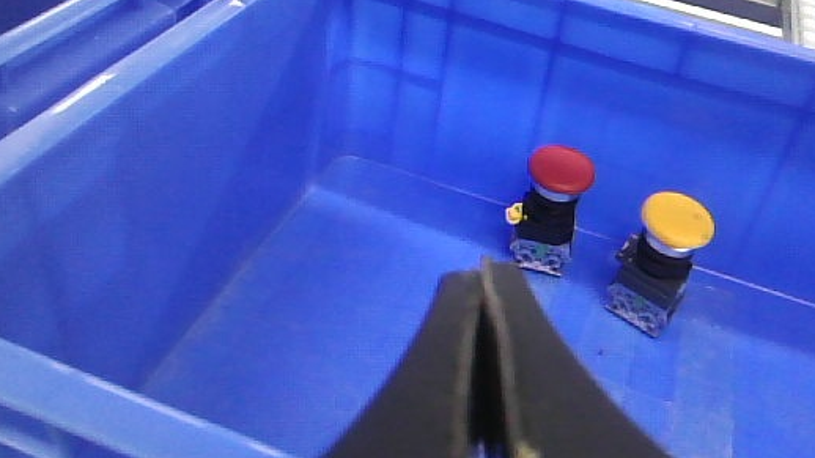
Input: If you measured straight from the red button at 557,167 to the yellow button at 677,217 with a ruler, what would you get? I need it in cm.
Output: It comes to 6.9 centimeters.
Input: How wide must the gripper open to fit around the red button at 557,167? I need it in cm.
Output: The red button at 557,167: about 3.7 centimeters.
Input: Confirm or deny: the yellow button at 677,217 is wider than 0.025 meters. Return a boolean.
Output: true
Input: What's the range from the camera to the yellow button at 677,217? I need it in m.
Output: About 0.400 meters from the camera.
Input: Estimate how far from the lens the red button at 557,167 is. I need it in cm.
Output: It's 42.4 centimeters away.
